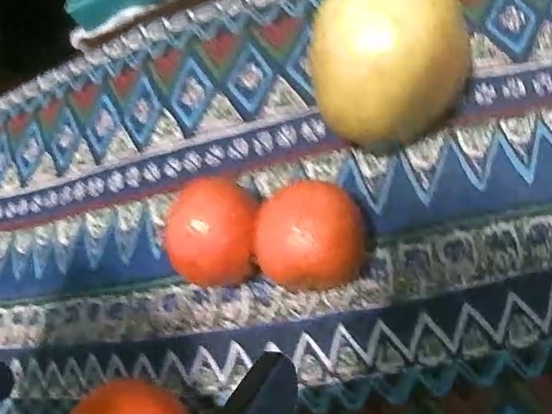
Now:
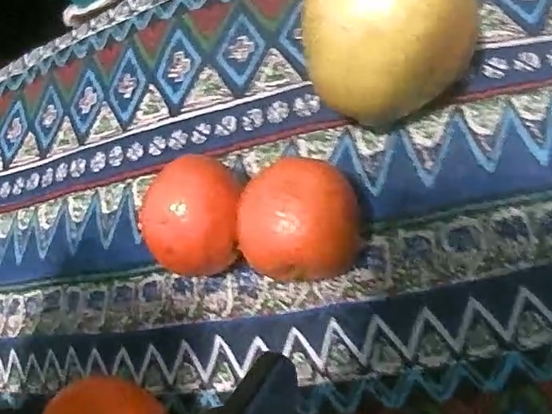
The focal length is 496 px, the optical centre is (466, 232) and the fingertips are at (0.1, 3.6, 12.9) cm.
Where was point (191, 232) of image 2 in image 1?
[213, 247]
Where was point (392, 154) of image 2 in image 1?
[392, 175]
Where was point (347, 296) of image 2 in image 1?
[353, 304]
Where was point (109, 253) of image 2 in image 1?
[129, 267]
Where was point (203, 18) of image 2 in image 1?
[214, 48]
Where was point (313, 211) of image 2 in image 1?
[323, 227]
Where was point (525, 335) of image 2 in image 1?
[514, 336]
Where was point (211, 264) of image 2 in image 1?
[229, 276]
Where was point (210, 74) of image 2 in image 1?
[221, 100]
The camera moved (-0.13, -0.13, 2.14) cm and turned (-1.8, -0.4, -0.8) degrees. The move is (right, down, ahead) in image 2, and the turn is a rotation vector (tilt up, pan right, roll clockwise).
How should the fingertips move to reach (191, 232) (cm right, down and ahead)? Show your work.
Same point in image 1: (213, 247)
Lens distortion: too large to triangulate
Depth ≈ 16.4 cm
Right of the camera ≈ -10.2 cm
Down from the camera ≈ 0.0 cm
From the fingertips = (right, down, depth) − fingertips = (-10.2, 0.0, 16.4) − (0.1, 3.6, 12.9) = (-10.3, -3.6, 3.5) cm
Is that point where the fingertips would close? no
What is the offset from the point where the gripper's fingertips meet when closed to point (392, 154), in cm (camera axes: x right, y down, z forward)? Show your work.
Same point in image 1: (392, 175)
Lens distortion: small
Without the rotation = (392, 175) rotated by (1.8, 0.4, 0.8) degrees = (396, 158)
Parallax in x = 396 − 392 = 4 px, too small to triangulate
Depth ≈ 20.4 cm
Right of the camera = (x − centre x) × depth / focal length = (392 − 466) × 20.4 / 496 = -3.0 cm
Down from the camera = (y − centre y) × depth / focal length = (154 − 232) × 20.4 / 496 = -3.2 cm
From the fingertips = (right, down, depth) − fingertips = (-3.0, -3.2, 20.4) − (0.1, 3.6, 12.9) = (-3.1, -6.8, 7.5) cm
Is that point where the fingertips would close? no
